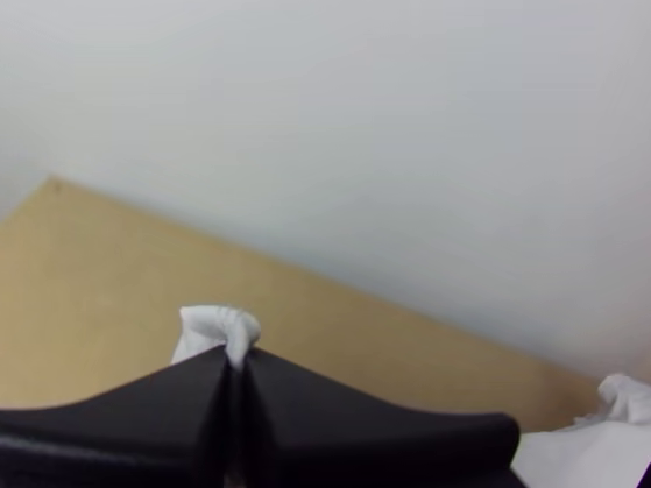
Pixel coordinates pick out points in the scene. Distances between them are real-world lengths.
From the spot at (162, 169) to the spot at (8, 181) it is 25.7 cm.
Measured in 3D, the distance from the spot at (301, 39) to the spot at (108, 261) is 32.8 cm.
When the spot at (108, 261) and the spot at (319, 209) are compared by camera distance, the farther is the spot at (319, 209).
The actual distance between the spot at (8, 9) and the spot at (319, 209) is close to 49.5 cm.
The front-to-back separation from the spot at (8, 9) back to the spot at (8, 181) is 13.8 cm.
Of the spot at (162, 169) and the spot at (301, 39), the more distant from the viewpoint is the spot at (162, 169).
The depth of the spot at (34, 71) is 37.6 cm.
